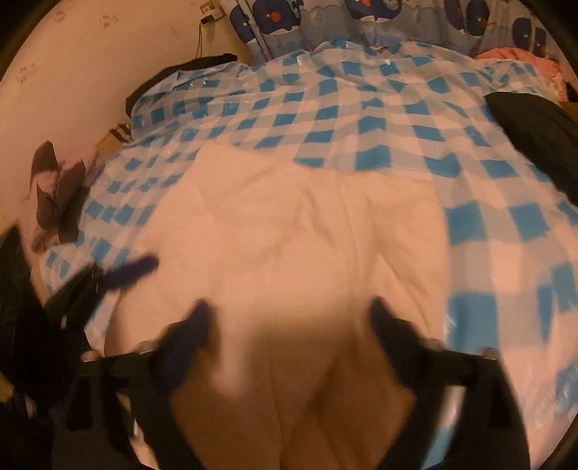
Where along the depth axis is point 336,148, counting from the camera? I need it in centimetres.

39

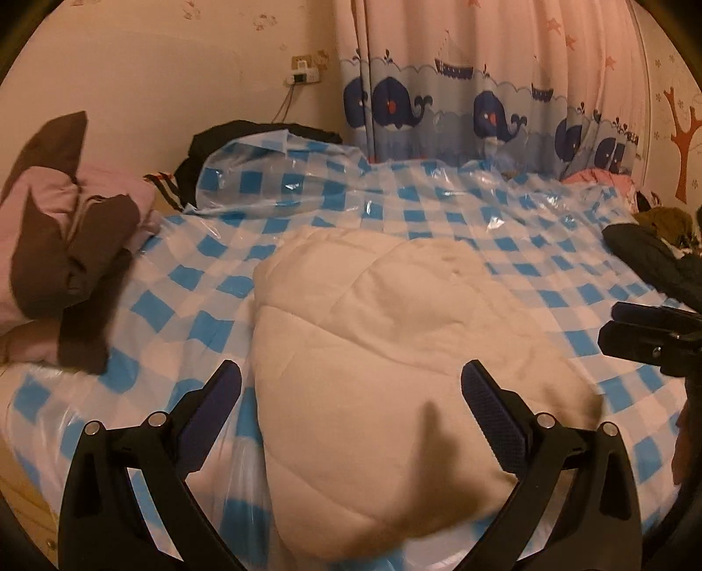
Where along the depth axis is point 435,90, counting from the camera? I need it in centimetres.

85

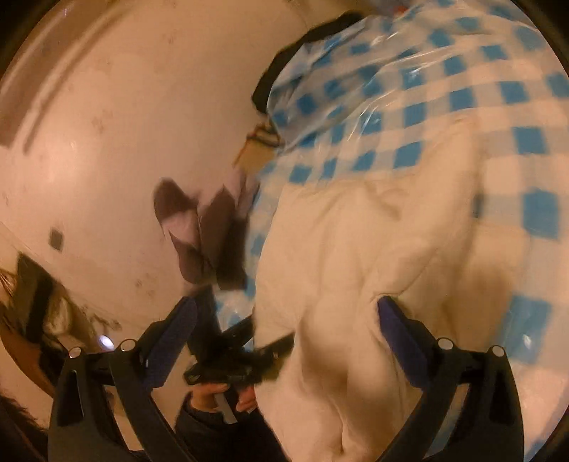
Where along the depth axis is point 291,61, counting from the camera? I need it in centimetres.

51

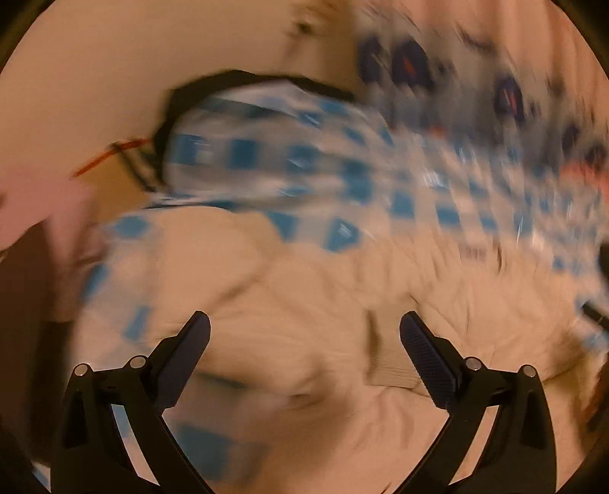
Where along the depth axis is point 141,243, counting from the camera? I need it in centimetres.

29

